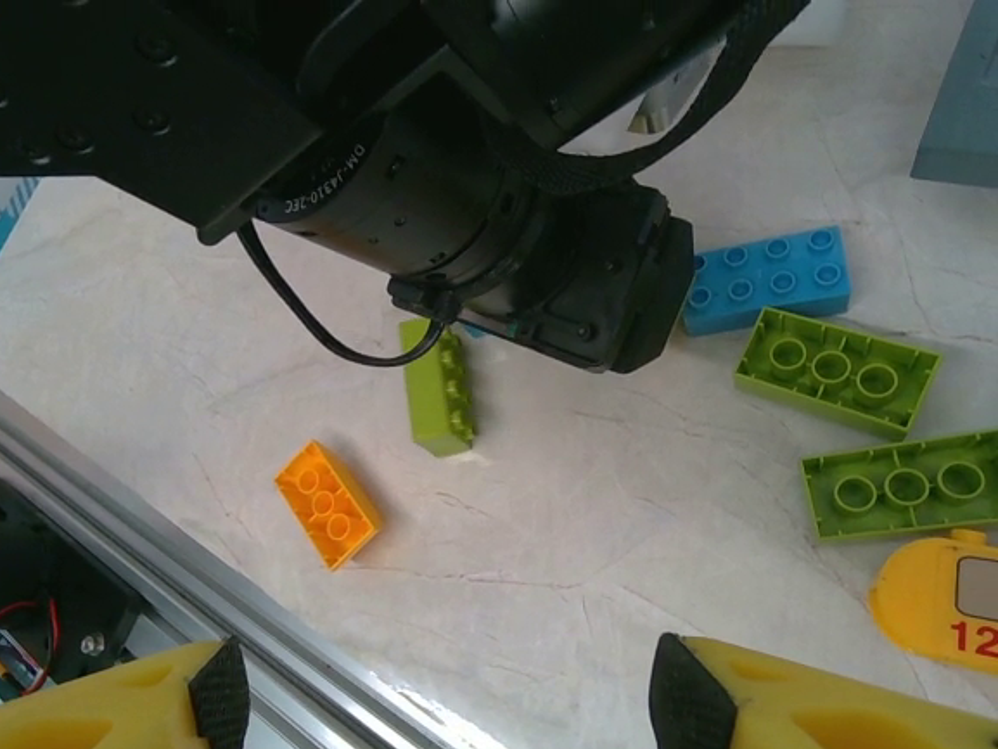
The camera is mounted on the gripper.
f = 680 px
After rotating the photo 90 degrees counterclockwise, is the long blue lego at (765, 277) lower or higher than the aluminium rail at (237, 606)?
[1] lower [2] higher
[2] higher
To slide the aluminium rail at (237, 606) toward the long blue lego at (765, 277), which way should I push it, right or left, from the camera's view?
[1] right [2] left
[1] right
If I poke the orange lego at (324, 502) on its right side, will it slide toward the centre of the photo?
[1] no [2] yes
[1] no
